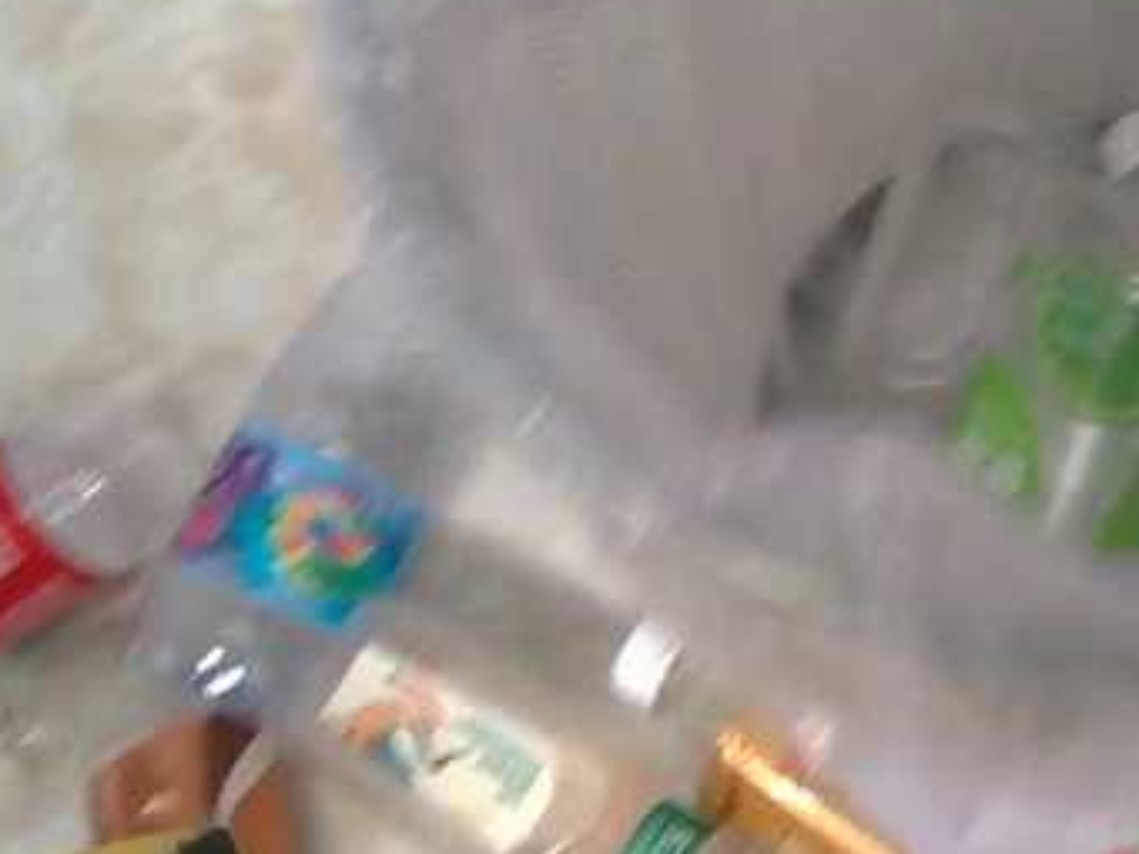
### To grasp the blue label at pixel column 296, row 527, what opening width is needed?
roughly 6.8 cm

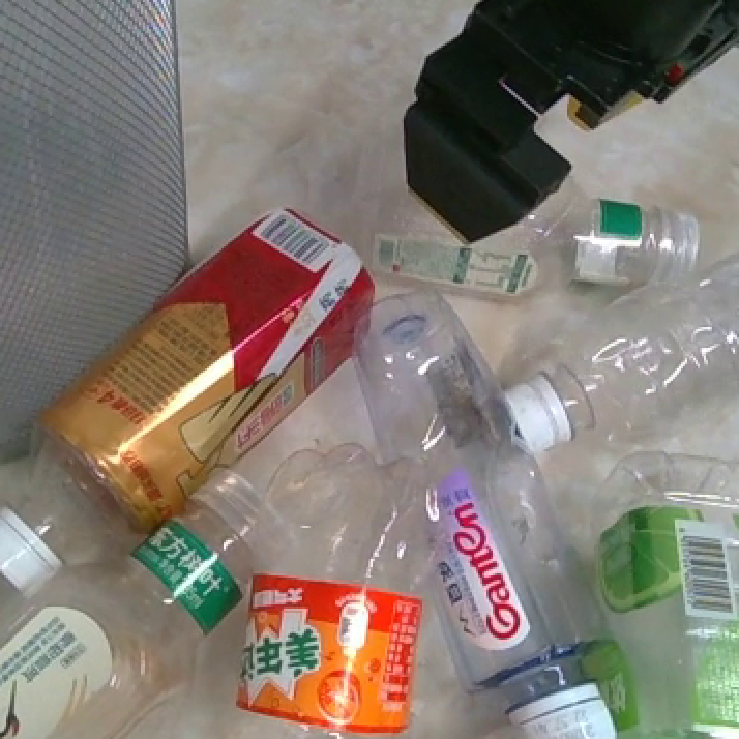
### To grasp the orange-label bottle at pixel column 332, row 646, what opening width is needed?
roughly 5.4 cm

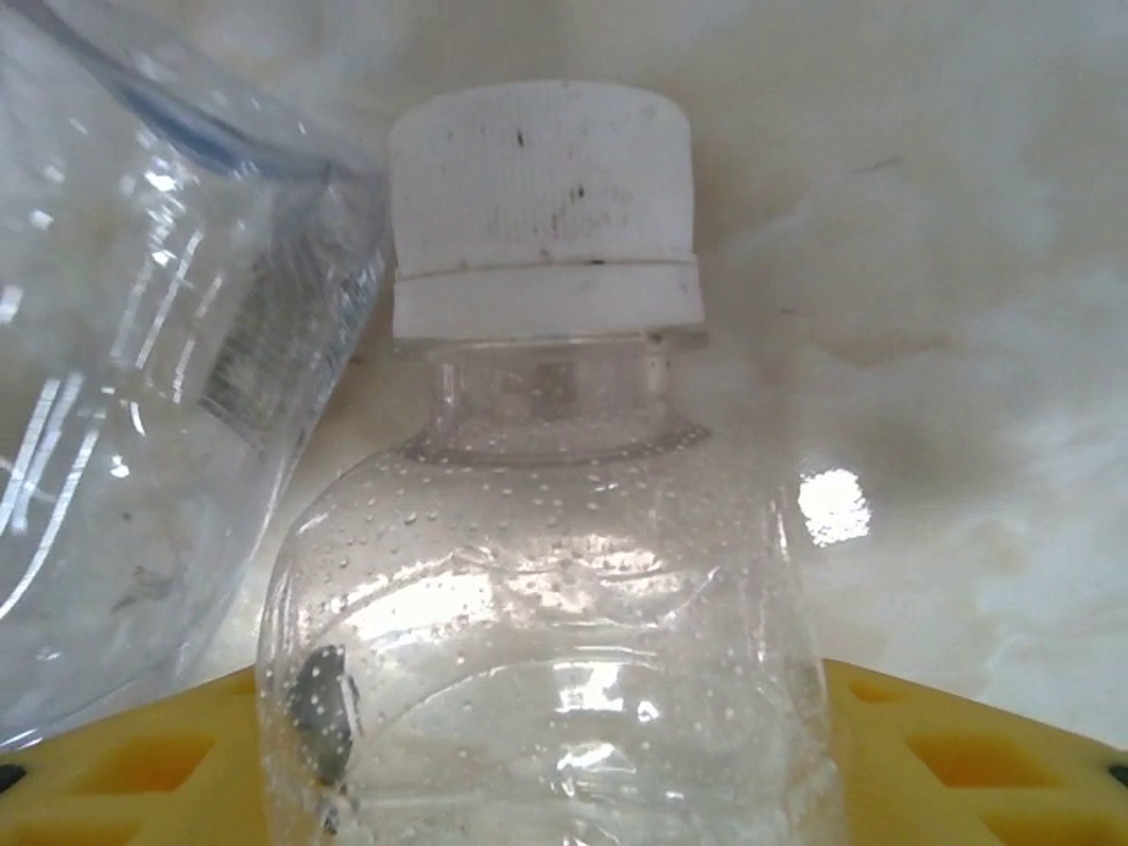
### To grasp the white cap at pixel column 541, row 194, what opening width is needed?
roughly 3.7 cm

